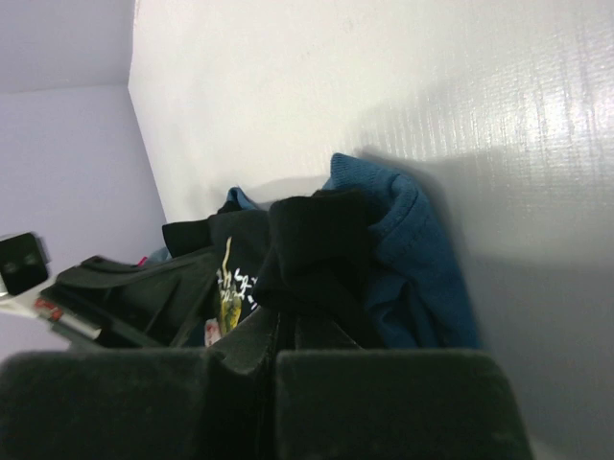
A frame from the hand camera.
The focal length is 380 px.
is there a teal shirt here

yep

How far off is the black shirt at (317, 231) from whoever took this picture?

Depth: 10.3 cm.

